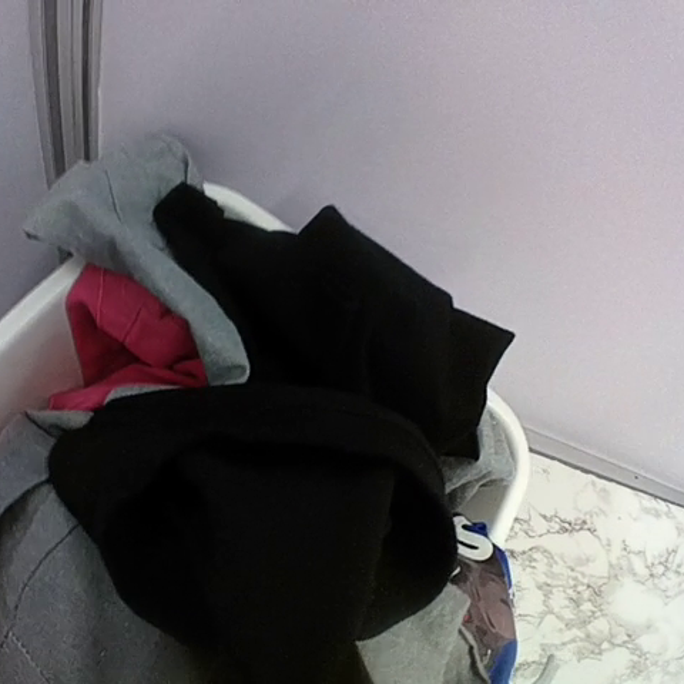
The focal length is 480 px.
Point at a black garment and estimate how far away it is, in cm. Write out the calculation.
Location: (328, 312)
Opposite edges: (170, 247), (493, 371)
Span in pixels = sqrt((493 - 170)^2 + (371 - 247)^2) = 346 px
Actual span: about 17.6 cm
Depth = focal length * actual span / span in pixels = 480 * 17.6 / 346 = 24.4 cm
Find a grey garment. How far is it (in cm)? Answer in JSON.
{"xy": [94, 214], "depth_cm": 21.1}
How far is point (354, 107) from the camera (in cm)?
23.9
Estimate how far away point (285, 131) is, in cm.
26.5
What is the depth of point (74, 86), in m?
0.258
